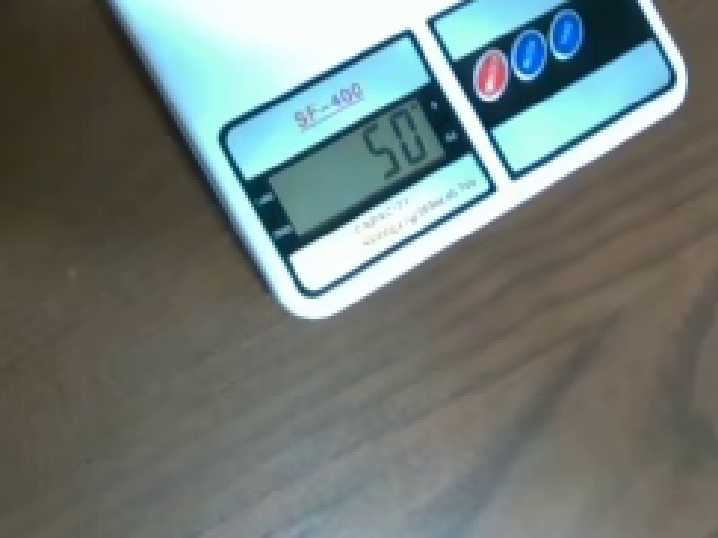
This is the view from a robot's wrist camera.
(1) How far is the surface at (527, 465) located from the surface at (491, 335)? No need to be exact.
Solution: 4 cm
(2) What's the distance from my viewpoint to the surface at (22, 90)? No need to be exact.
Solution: 28 cm
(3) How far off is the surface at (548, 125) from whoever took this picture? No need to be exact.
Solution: 30 cm
